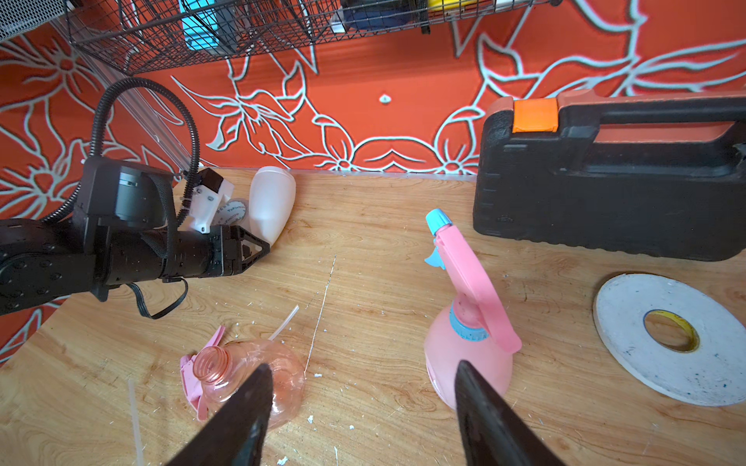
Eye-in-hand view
Question: What's the left-right separation from the fingertips to the black tool case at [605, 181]?
Answer: 22.8cm to the right

Question: How far does the hand have to reach forward to get level with the white tape roll?
Answer: 13.8cm

Question: Which is nearer to the fingers' tips: the pink bottle or the pink-and-blue nozzle?
Answer: the pink-and-blue nozzle

Question: The white tape roll sideways from the fingers: how far?
Answer: 31.4cm to the right

Question: How deep is the black tool case relative to the fingertips, in the gripper's pointing direction?
Answer: 18.0cm

